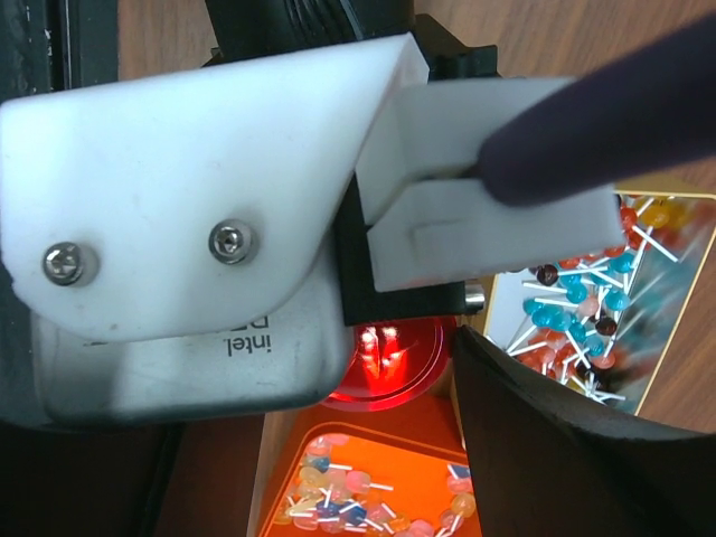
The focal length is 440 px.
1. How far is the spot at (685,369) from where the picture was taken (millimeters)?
339 mm
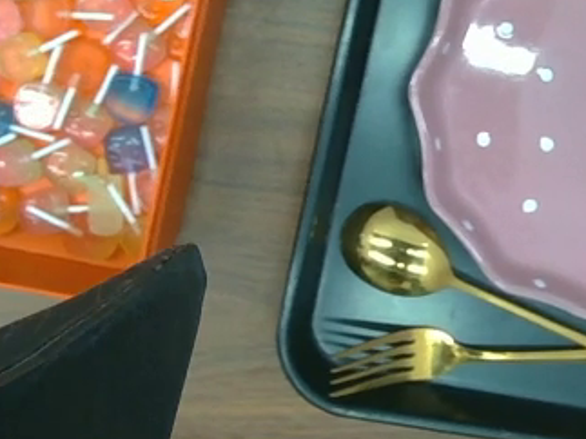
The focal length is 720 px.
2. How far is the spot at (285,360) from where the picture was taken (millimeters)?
336 mm
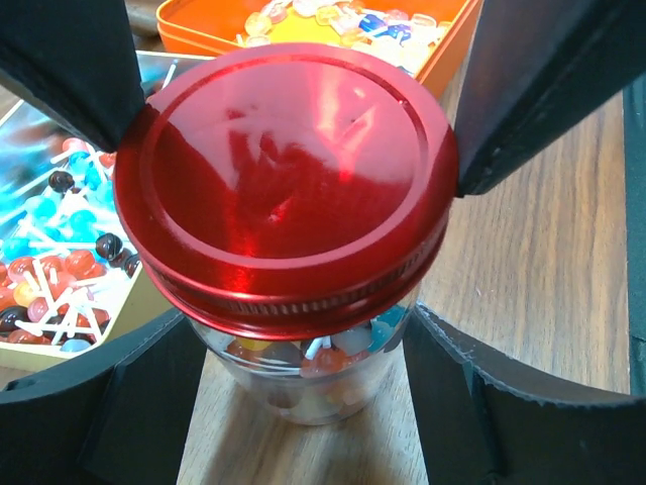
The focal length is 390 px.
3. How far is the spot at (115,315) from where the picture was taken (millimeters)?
151 mm
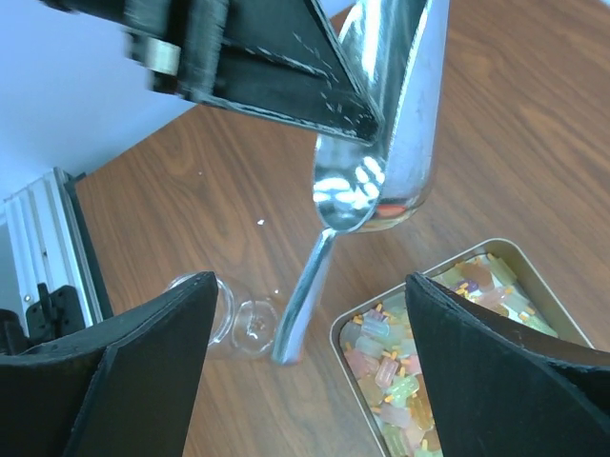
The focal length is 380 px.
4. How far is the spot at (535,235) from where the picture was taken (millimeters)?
372 mm
